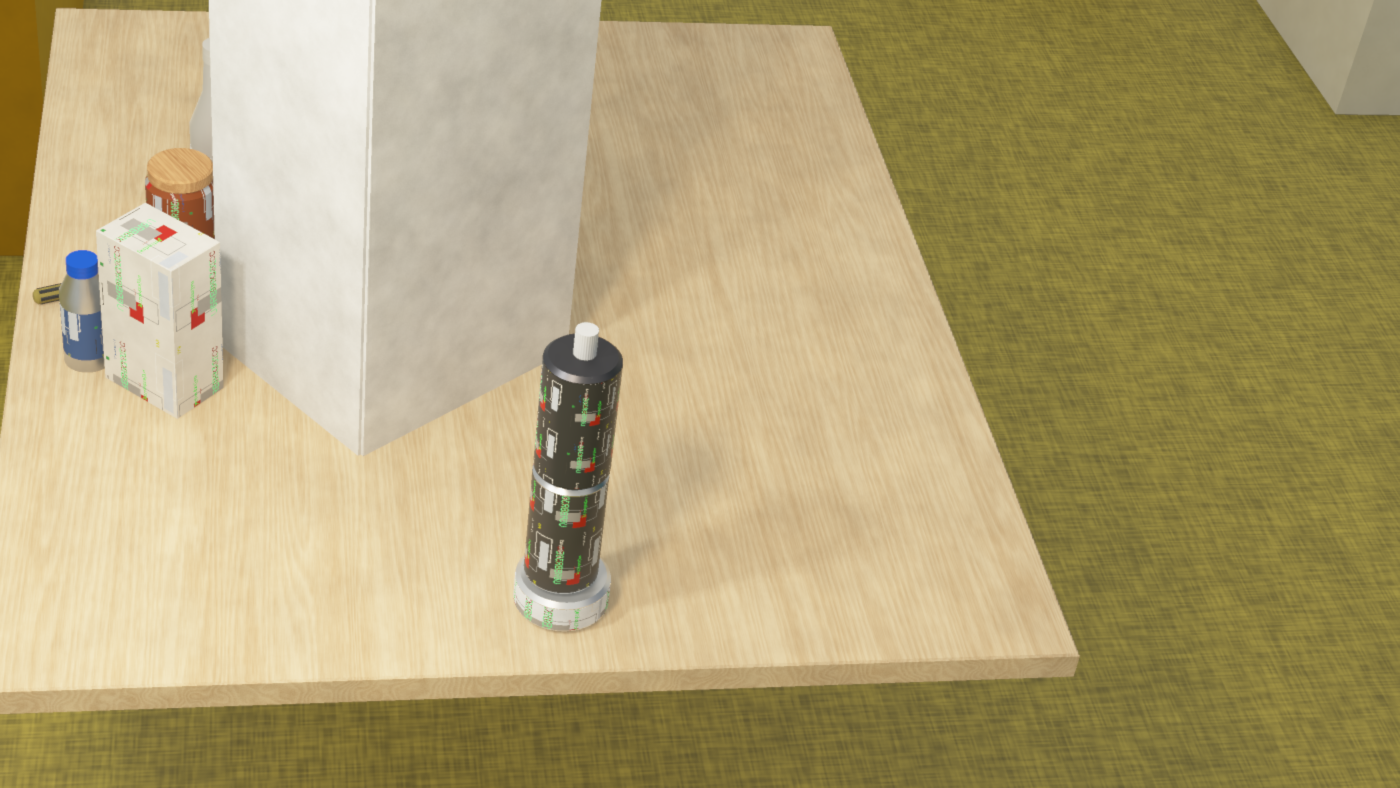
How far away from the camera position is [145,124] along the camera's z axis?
2520mm

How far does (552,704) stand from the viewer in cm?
279.9

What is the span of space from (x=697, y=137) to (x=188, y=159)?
2.131 feet

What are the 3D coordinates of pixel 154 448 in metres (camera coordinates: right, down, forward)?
(-0.511, 0.051, 2.096)

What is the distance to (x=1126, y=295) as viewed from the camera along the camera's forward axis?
3649mm

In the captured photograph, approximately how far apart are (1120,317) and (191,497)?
6.356 ft

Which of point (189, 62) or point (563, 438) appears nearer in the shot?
point (563, 438)

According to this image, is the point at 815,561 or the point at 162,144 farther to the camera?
the point at 162,144

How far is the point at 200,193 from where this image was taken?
221.8 cm

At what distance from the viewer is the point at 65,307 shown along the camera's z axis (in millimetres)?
2127

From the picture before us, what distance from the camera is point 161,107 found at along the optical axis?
255.1 cm

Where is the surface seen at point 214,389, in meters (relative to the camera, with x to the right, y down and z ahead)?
(-0.470, -0.004, 2.163)

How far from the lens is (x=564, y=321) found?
7.389 ft

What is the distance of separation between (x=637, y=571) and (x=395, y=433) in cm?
28.3

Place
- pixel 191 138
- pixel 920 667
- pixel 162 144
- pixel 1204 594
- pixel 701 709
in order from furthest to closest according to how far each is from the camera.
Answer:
pixel 1204 594 > pixel 701 709 > pixel 162 144 > pixel 191 138 > pixel 920 667

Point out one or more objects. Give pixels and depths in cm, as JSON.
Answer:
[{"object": "bottle", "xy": [82, 313], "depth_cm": 212.6}, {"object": "box", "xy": [161, 309], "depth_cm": 206.1}]

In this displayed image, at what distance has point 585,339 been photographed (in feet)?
5.929

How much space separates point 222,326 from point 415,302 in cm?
25.8
